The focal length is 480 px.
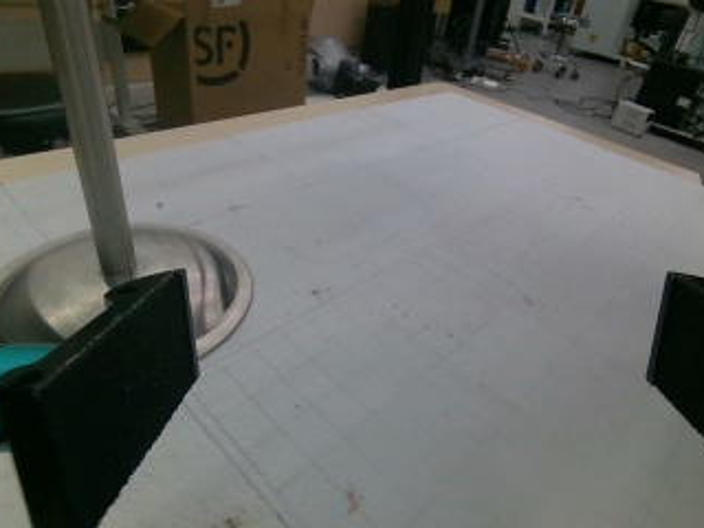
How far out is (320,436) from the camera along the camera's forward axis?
0.739 feet

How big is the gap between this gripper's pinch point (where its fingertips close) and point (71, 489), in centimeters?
7.6

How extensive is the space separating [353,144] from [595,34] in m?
4.485

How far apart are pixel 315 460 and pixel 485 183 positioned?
355mm

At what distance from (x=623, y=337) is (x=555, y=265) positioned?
83 millimetres

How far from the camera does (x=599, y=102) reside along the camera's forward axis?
11.012 ft

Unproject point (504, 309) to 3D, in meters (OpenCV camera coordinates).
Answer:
(0.104, 0.031, 0.319)

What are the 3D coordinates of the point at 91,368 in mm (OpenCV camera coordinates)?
(-33, 13, 62)

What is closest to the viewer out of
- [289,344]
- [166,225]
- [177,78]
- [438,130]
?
[289,344]

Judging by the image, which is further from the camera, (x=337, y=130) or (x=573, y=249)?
(x=337, y=130)

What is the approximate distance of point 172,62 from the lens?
1649 mm

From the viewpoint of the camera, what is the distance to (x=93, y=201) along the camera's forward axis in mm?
249

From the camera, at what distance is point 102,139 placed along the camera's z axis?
0.234 metres

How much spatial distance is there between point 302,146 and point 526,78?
367.9 cm

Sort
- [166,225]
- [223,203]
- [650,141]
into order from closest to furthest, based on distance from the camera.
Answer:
[166,225] < [223,203] < [650,141]

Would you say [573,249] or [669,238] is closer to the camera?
[573,249]

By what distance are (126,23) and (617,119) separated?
9.461 ft

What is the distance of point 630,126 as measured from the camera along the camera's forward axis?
3.010 m

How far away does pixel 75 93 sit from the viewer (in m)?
0.219

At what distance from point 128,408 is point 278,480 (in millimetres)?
155

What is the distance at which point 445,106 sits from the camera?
0.696 m

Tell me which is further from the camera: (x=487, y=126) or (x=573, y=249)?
(x=487, y=126)

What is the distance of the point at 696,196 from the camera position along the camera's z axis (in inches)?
20.72

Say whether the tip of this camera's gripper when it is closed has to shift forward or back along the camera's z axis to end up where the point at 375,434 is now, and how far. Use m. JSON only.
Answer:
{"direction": "forward", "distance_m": 0.117}

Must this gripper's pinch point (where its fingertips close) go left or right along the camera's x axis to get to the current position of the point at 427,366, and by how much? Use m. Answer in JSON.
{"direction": "right", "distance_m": 0.028}

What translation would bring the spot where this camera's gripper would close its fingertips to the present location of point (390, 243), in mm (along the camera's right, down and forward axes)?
(15, -24, 257)

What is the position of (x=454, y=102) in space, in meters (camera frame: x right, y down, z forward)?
(0.156, -0.245, 0.717)
